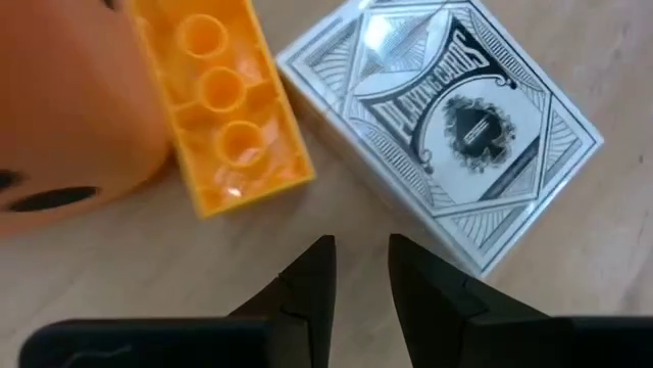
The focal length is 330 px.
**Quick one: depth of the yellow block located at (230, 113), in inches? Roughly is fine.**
3 in

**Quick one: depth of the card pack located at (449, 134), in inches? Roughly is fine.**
4 in

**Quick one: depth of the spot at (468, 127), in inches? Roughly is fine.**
4 in

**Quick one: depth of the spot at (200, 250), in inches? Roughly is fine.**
4 in

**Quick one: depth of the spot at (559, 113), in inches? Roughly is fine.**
4 in

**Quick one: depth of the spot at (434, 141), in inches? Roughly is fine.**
4 in

